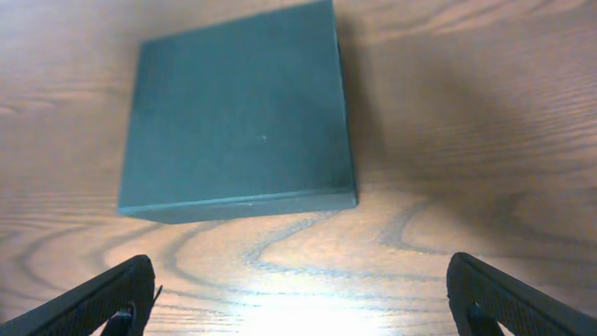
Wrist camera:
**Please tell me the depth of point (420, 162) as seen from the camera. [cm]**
Looks like 29.6 centimetres.

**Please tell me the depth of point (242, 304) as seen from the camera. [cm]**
Looks like 30.0 centimetres.

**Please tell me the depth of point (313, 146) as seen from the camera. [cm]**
Looks like 23.4 centimetres.

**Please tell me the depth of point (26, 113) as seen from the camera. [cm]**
Looks like 44.3 centimetres.

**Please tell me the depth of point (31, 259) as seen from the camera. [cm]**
Looks like 37.2 centimetres.

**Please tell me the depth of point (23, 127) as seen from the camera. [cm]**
Looks like 43.7 centimetres.

